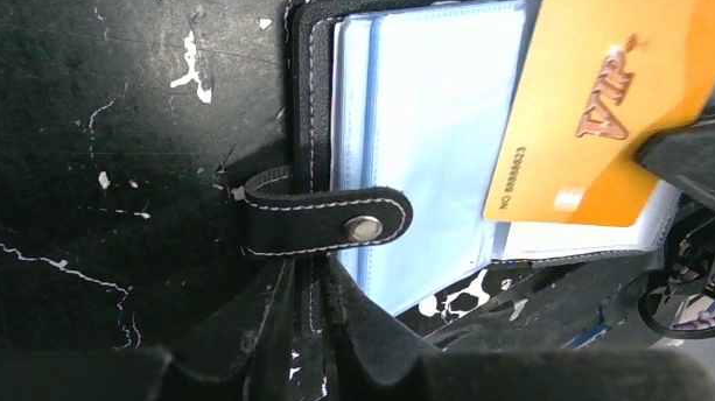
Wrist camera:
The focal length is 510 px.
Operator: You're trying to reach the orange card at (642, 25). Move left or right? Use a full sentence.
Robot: To center on the orange card, the arm must translate right.
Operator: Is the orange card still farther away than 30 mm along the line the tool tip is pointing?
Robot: yes
